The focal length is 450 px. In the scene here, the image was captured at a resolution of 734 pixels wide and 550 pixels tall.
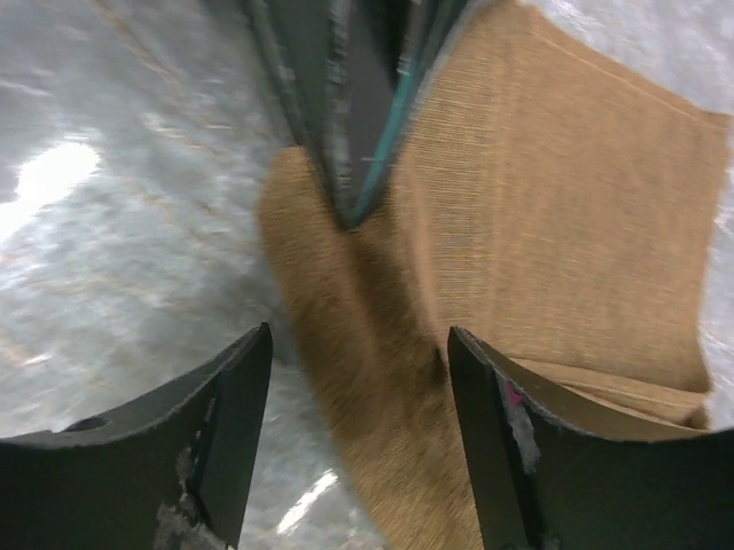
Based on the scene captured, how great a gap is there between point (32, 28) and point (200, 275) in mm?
84

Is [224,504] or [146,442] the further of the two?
[224,504]

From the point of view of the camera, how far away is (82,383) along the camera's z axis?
5.29 inches

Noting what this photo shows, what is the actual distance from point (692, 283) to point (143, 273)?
287 millimetres

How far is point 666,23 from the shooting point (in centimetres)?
24.1

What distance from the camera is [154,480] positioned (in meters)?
0.067

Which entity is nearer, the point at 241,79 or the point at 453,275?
the point at 241,79

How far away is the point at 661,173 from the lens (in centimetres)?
24.4

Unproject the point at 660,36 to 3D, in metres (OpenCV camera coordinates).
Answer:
(0.159, -0.130, 0.239)

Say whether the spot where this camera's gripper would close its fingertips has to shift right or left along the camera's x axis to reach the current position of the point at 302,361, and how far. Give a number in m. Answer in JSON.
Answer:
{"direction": "left", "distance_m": 0.020}

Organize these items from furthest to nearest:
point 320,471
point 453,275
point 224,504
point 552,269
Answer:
point 552,269
point 453,275
point 320,471
point 224,504

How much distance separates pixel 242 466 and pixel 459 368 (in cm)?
6.6

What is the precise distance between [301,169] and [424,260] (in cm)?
7.2

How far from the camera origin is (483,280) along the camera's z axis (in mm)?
195

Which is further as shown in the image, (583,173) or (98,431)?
(583,173)

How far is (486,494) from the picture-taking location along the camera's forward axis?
0.345 feet

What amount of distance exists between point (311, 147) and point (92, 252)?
0.264ft

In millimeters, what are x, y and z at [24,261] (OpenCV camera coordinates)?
(-98, -4, 127)

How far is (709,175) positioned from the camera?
0.860ft

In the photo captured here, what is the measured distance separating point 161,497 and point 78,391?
0.280 ft

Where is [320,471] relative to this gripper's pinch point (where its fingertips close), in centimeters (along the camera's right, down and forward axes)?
(-1.5, 5.3, 1.9)

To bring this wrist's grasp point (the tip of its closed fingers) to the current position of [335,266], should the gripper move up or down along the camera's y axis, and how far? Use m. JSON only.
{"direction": "up", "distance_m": 0.024}

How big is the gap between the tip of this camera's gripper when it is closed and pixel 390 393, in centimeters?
3.1

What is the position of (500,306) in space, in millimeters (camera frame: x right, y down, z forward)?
(61, 14, 200)

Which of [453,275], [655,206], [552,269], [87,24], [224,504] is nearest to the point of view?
[224,504]

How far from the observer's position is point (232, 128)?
0.150 m

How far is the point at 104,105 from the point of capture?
134 millimetres
